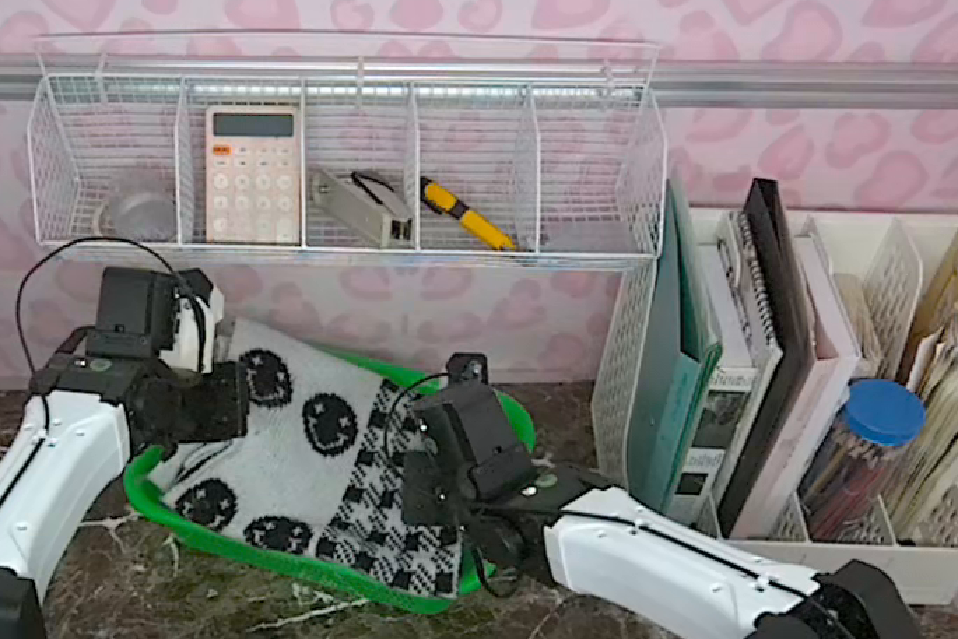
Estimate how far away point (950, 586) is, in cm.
101.3
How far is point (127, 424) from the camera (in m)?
0.708
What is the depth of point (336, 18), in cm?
95.2
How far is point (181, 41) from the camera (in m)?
0.963
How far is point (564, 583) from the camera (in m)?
0.709
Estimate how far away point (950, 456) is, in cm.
97.1
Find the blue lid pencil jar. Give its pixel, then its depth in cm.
(845, 495), 98.1 cm
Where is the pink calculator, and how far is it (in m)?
(253, 150), 0.964 m
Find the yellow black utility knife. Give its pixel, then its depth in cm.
(481, 228), 99.2 cm
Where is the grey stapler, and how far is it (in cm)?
(385, 218), 91.3 cm
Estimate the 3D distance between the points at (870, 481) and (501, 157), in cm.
46.0
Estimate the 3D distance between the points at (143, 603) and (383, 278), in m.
0.442
